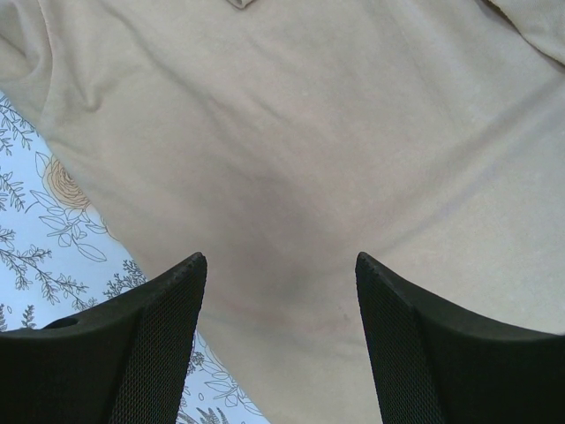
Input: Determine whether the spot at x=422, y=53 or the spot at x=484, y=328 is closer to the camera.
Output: The spot at x=484, y=328 is nearer.
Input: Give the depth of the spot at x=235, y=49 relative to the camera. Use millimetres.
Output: About 200 millimetres.
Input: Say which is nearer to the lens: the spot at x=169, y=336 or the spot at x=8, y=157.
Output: The spot at x=169, y=336 is the nearer one.
